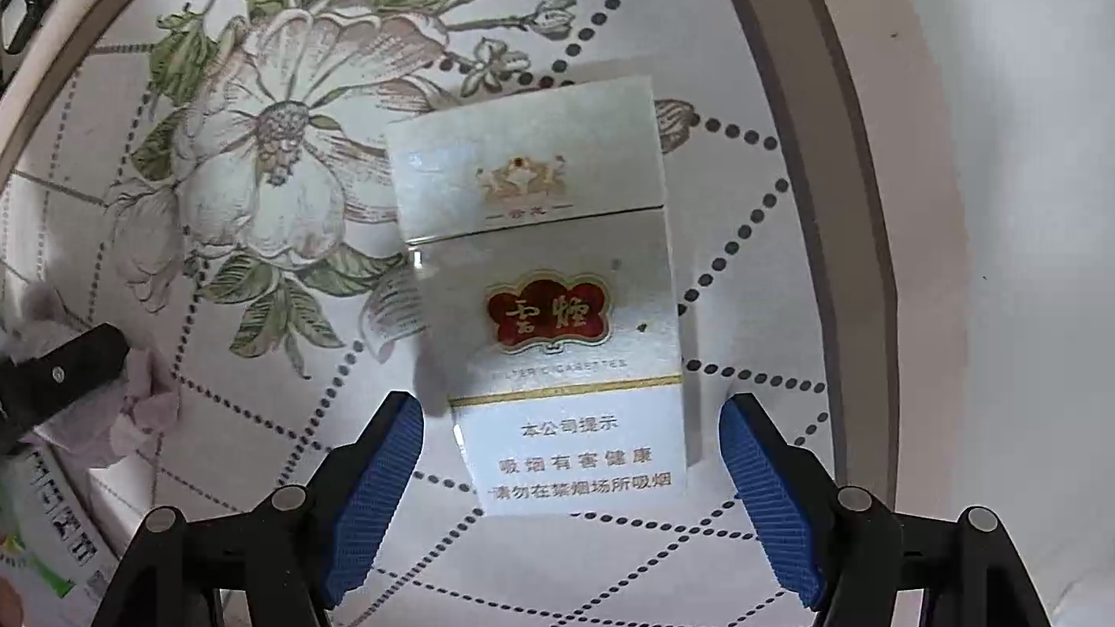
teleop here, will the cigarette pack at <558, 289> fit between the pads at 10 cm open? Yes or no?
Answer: Yes.
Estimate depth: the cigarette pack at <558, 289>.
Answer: 14.7 cm.
